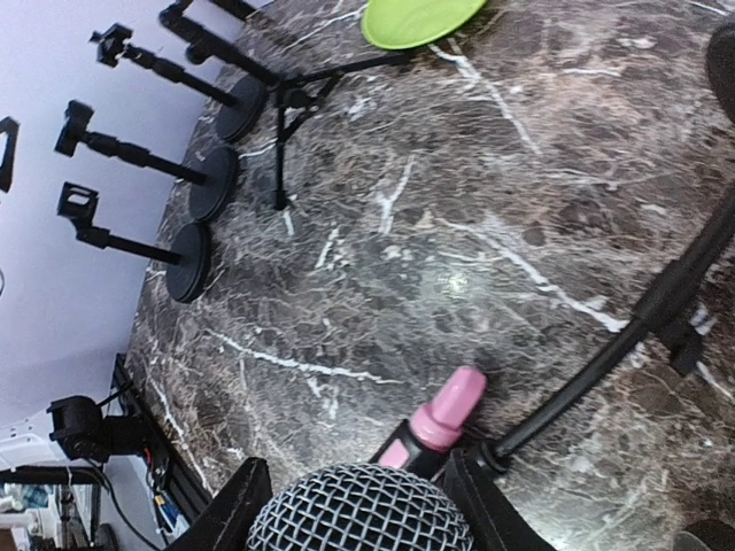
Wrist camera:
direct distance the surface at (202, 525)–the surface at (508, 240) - 235 mm
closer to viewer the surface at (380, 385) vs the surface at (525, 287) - The surface at (525, 287)
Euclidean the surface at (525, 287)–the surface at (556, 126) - 115 mm
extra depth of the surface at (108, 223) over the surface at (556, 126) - 357 mm
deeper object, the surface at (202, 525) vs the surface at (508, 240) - The surface at (508, 240)
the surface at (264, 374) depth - 370 mm
